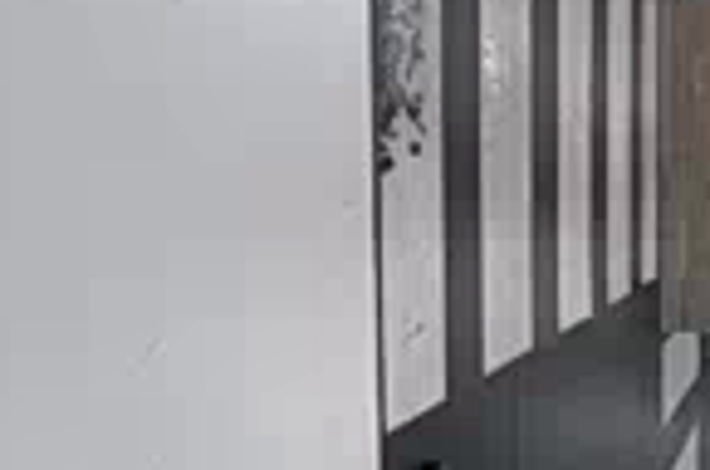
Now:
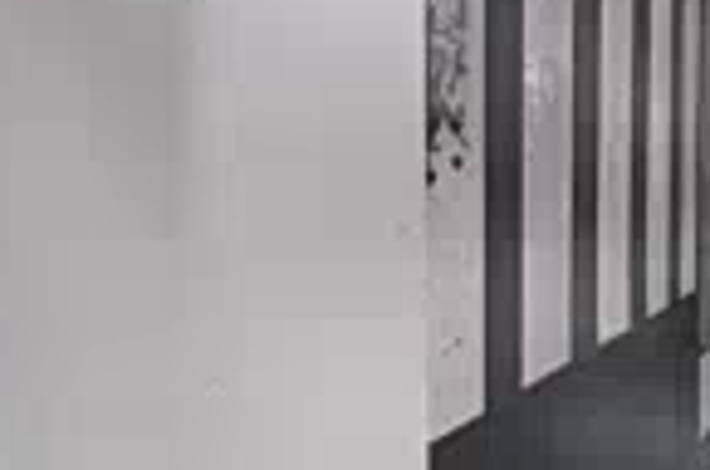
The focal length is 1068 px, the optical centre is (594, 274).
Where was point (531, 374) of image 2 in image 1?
[492, 361]
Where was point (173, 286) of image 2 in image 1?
[110, 252]
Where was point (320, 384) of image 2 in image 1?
[265, 354]
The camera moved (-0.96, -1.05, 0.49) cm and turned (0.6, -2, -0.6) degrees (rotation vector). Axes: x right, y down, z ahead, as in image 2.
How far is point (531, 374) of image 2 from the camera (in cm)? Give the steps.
In image 1: (492, 361)
Lens distortion: small
Without the rotation = (492, 361) rotated by (-0.6, 2, 0.6) degrees = (528, 371)
Shift in x = 528 - 531 = -3 px, too small to triangulate
Depth by eye ≈ 332.2 cm
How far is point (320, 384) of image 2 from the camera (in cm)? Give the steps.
In image 1: (265, 354)
Lens distortion: small
Without the rotation = (265, 354) rotated by (-0.6, 2, 0.6) degrees = (304, 361)
Shift in y = 361 - 384 = -23 px
Pixels from centre = 361 - 274 = 87 px
Depth = (focal length * move down - pixels from centre * move ahead) / shift = (1068 * (-1.05) - 87 * 0.49) / (-23) = (-1121.4 - 42.63) / (-23) = -1164.03 / (-23) = 50.6 cm
